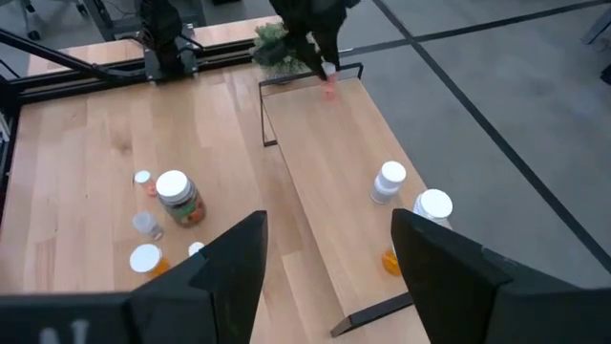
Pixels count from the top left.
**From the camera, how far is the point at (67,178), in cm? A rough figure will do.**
62cm

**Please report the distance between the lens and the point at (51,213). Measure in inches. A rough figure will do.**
23in

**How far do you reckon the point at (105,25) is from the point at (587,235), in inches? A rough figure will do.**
94in

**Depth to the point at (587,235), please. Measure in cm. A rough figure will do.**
143cm

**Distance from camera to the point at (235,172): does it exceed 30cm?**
yep

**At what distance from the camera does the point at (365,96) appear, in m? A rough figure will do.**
0.58m

